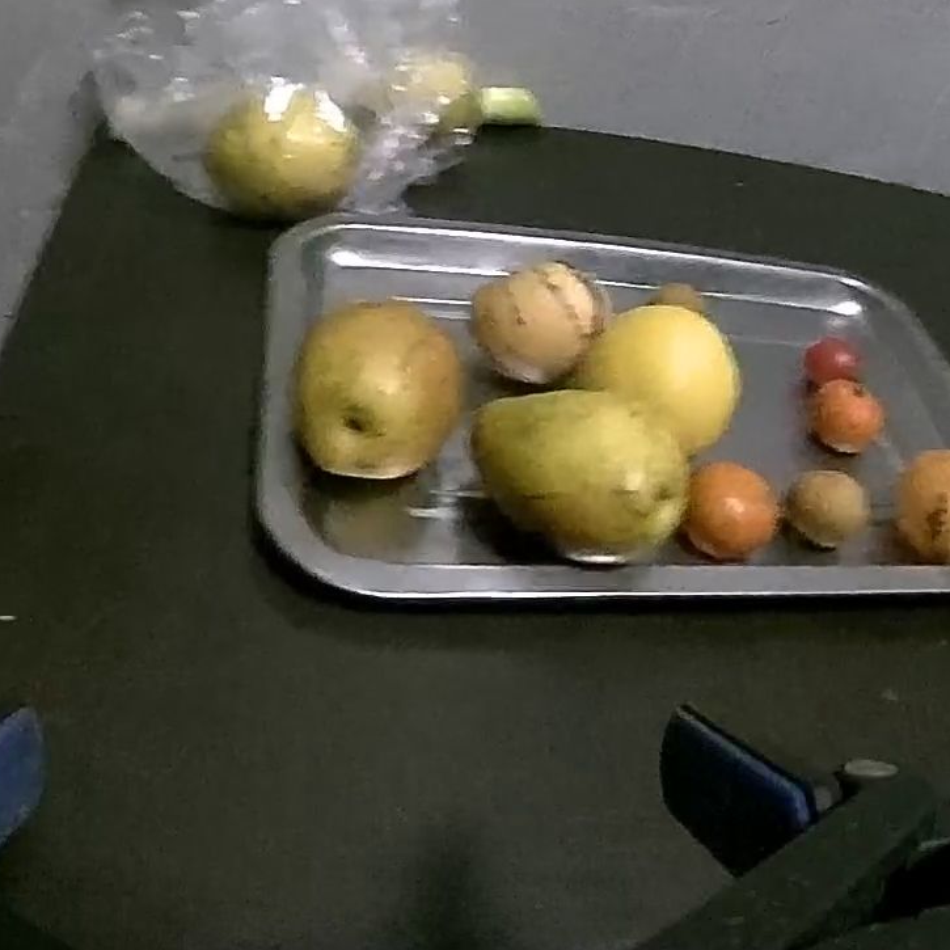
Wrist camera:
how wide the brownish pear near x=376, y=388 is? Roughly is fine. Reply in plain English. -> The brownish pear near x=376, y=388: about 2 inches.
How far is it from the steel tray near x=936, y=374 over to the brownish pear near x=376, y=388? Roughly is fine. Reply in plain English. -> 11 inches
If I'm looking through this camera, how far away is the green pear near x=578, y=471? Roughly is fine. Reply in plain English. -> Estimated at 11 inches.
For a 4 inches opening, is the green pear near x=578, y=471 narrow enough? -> yes
